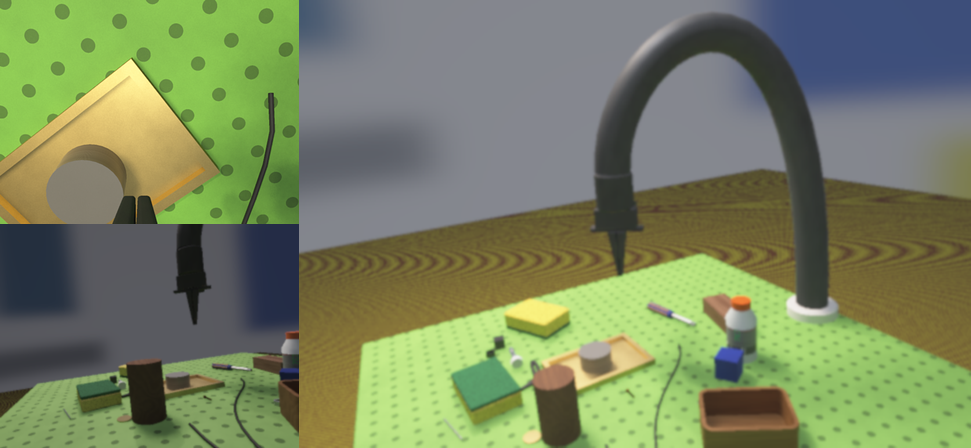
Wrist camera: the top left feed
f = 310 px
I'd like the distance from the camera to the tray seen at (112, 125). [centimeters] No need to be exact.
23 cm

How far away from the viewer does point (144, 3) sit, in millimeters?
209 mm

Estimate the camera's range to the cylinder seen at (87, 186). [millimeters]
213 mm

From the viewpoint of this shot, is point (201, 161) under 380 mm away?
Yes

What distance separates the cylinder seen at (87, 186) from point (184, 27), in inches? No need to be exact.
5 in

